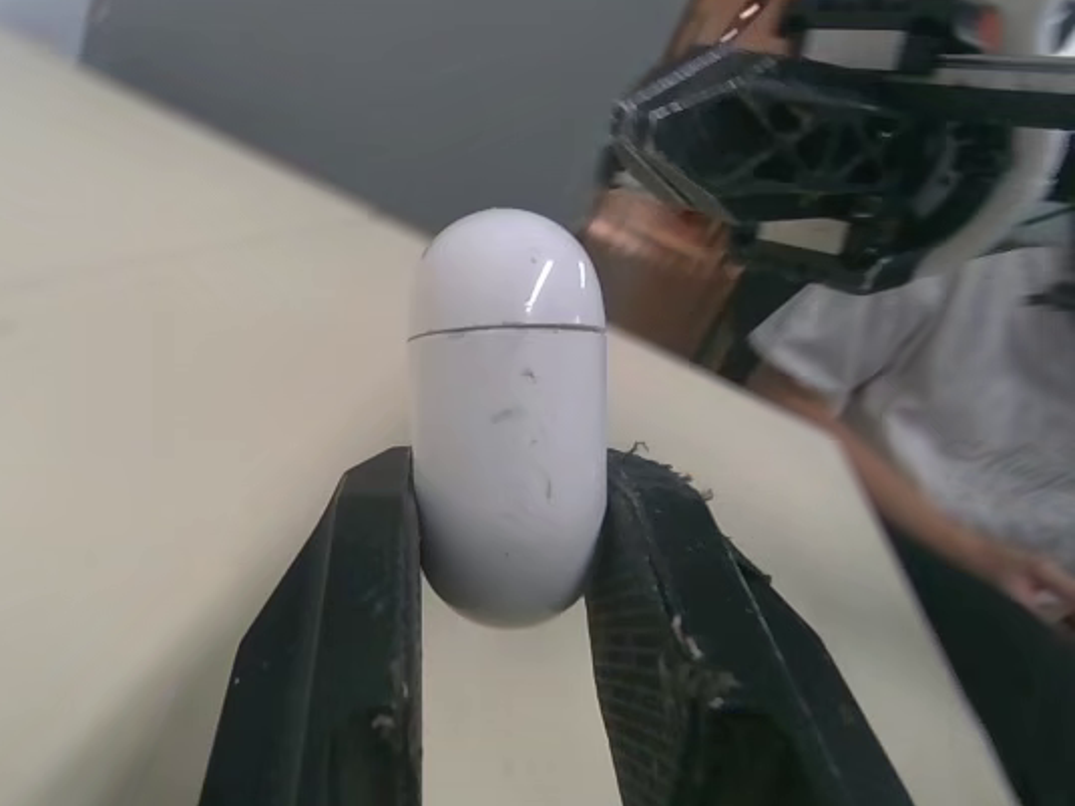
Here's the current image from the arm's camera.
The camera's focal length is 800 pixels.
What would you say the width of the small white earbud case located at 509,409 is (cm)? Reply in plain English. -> Edge to edge, the small white earbud case located at 509,409 spans 1.9 cm.
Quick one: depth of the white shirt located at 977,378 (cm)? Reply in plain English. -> The z-distance from the camera to the white shirt located at 977,378 is 93.3 cm.
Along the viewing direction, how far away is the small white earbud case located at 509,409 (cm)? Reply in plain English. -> In this image, the depth of the small white earbud case located at 509,409 is roughly 7.6 cm.
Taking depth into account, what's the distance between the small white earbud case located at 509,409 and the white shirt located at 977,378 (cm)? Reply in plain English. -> Measured point to point, the small white earbud case located at 509,409 and the white shirt located at 977,378 are 106.7 cm apart.
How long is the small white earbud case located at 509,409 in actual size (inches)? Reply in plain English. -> The overall length of the small white earbud case located at 509,409 works out to 1.7 in.
